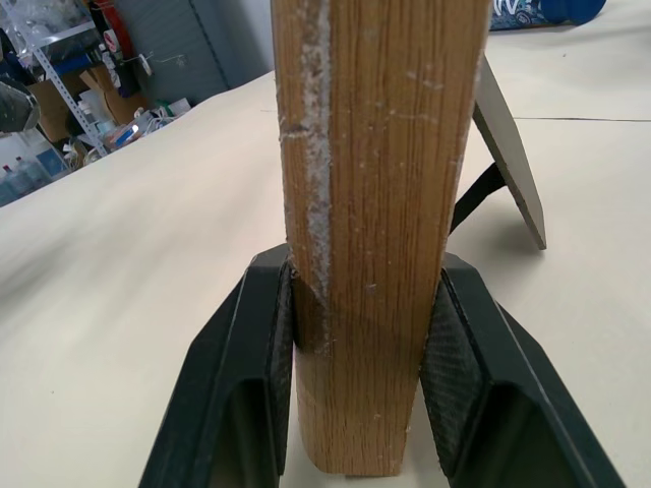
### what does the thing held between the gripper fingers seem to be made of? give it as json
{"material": "wood"}

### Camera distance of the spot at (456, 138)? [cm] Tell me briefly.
Close to 6.2 centimetres.

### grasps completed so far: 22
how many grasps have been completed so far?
22 grasps

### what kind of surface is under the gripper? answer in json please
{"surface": "tabletop", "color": "off-white"}

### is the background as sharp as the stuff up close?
not quite, the shelves and clutter in the back look a bit softer than the things up close.

